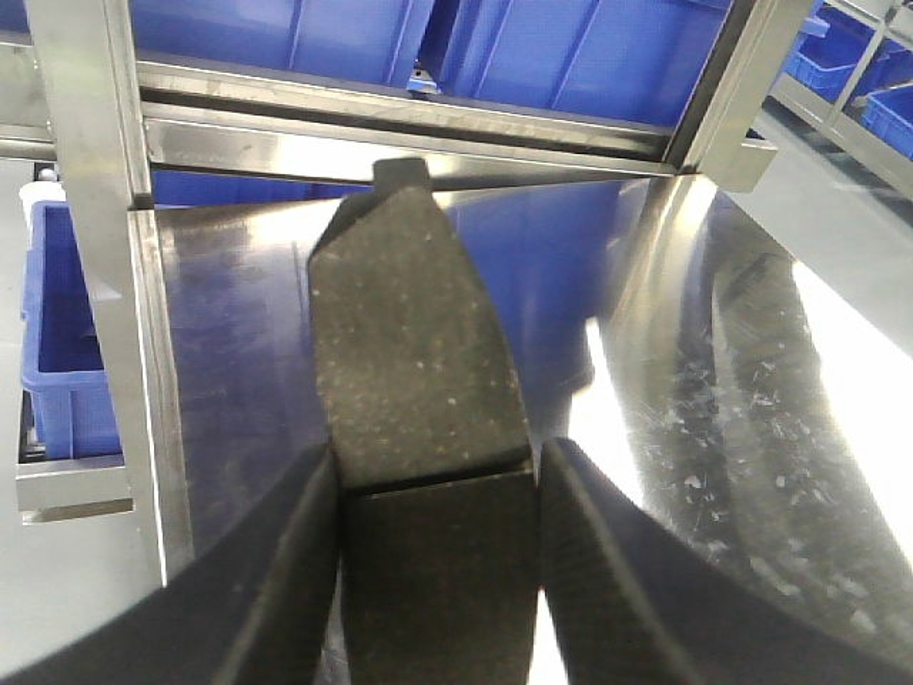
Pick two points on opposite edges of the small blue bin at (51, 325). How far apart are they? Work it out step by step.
Physical size ≈ 29.2 cm
Edge pixels: (32, 241), (81, 455)
Size in pixels = √((81 - 32)² + (455 - 241)²) = 220 px
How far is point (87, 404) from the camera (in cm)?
83.9
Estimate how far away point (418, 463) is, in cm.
10.8
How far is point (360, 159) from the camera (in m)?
0.660
